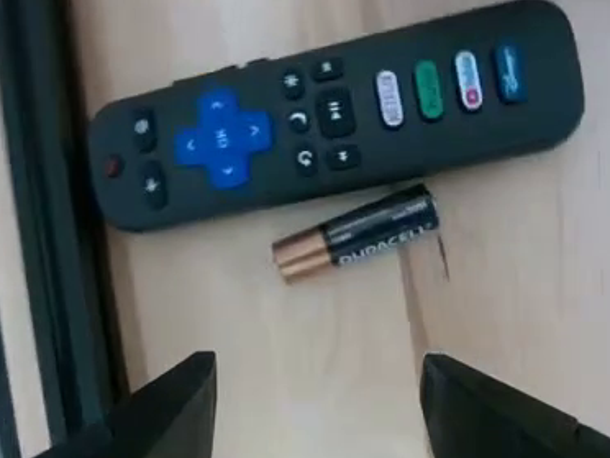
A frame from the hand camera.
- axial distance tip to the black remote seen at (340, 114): 5 centimeters
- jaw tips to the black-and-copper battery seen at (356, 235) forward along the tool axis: 5 centimeters
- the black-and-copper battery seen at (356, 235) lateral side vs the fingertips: right
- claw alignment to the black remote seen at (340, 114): 1 centimeter to the right, 5 centimeters up
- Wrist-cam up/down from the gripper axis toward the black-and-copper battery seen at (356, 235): up
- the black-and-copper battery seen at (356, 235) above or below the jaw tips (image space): above
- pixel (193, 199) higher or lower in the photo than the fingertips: higher
